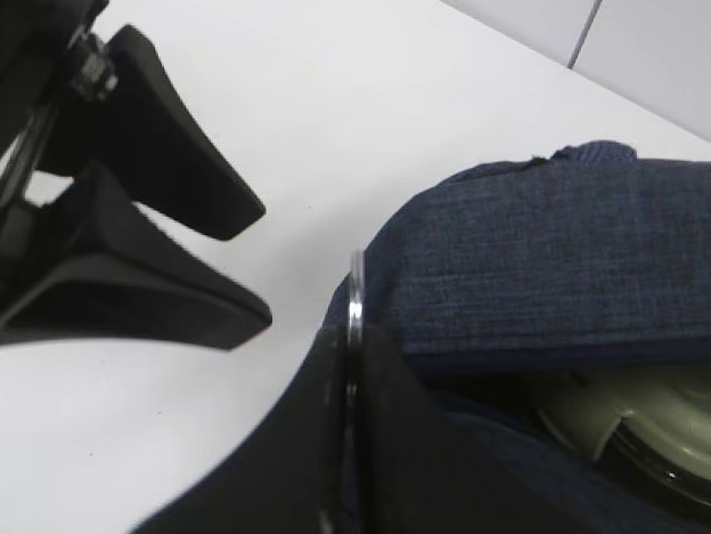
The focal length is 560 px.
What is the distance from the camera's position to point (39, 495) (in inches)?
11.64

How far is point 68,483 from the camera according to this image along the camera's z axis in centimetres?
30.1

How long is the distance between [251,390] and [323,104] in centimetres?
29.3

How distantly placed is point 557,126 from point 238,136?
0.29 metres

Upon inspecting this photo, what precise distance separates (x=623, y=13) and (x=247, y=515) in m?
0.59

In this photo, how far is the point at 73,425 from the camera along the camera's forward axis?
321mm

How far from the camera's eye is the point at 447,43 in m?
0.60

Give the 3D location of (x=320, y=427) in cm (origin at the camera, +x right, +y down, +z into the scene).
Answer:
(-0.5, 2.3, 8.1)

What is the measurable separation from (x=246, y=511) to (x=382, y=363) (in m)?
0.04

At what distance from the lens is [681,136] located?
1.699 ft

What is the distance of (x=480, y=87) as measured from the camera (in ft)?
1.81

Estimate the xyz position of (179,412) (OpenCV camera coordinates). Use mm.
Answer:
(-102, 84, 329)

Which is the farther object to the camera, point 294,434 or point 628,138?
point 628,138

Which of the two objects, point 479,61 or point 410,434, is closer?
point 410,434

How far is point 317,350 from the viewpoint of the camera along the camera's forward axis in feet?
0.34

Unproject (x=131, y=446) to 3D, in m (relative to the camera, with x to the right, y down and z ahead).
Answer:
(-0.124, 0.099, 0.315)

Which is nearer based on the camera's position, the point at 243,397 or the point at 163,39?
the point at 243,397

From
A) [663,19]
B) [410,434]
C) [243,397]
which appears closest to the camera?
[410,434]

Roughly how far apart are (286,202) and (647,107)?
14.72 inches

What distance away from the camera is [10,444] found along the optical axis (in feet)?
1.02

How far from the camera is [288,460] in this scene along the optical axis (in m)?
0.07

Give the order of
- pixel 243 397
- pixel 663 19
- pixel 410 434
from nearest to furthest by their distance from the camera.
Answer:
pixel 410 434, pixel 243 397, pixel 663 19
